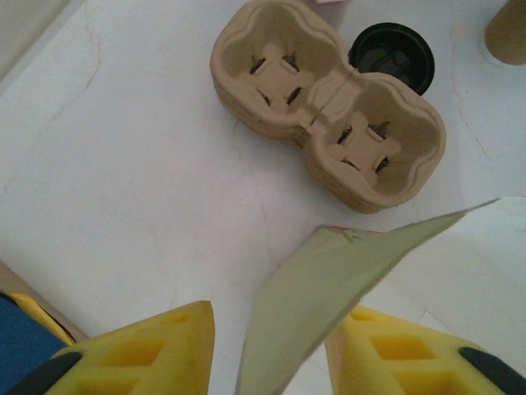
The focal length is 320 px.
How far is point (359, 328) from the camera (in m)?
0.07
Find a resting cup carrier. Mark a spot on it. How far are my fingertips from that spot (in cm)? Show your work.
Where the fingertips would meet: pixel (268, 317), depth ≈ 9.4 cm
Resting cup carrier: pixel (329, 107), depth ≈ 27.1 cm
Ahead = object depth − fingertip depth = 27.1 − 9.4 = 17.7 cm
Right of the fingertips ≈ 5.4 cm
Down from the fingertips ≈ -11.0 cm
Distance = √(ahead² + right² + down²) = √(17.7² + 5.4² + (-11.0)²) = 21.5 cm
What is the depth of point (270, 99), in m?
0.31
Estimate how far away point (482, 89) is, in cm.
37.6
